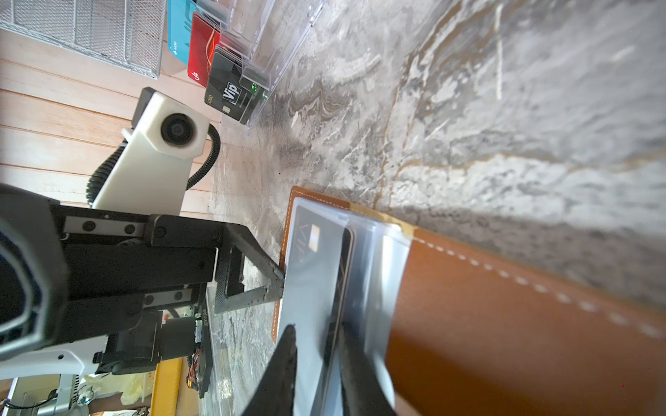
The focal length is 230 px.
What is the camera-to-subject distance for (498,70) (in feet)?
0.212

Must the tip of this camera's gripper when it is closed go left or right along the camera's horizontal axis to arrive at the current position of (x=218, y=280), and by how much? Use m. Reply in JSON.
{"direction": "left", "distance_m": 0.078}

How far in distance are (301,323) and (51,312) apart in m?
0.090

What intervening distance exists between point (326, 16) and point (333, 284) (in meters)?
0.158

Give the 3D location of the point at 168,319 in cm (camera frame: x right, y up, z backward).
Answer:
(-26.3, -19.2, -41.3)

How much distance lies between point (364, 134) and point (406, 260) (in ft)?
0.193

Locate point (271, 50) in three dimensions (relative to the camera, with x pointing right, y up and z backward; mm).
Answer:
(-40, 129, -208)

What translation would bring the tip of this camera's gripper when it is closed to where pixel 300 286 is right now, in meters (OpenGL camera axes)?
(-0.008, 0.009, -0.030)

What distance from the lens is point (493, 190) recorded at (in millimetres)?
63

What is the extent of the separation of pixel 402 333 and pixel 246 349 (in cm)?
20.0

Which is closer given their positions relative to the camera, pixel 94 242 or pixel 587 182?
pixel 587 182

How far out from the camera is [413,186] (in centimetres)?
8.4

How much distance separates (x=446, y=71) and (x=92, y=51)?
610mm

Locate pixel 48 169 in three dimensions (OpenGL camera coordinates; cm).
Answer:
(-59.8, 7.3, -51.8)

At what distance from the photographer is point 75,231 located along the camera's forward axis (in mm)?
134

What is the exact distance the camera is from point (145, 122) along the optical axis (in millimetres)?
144

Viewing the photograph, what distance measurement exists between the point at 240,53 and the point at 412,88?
0.653 feet

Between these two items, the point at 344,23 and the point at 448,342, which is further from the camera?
the point at 344,23

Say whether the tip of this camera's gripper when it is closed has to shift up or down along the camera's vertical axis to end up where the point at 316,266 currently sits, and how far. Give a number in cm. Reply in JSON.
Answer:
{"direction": "up", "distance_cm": 2.2}

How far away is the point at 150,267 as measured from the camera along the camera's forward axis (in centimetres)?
15.7

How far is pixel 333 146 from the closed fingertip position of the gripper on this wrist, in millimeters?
90

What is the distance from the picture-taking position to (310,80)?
165 millimetres

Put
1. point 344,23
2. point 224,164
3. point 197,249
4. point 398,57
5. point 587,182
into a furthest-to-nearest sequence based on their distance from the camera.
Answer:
point 224,164
point 197,249
point 344,23
point 398,57
point 587,182

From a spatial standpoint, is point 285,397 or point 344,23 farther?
point 344,23

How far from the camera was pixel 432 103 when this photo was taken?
81mm

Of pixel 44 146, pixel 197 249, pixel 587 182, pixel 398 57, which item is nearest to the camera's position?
pixel 587 182

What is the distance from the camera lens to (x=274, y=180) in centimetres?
20.6
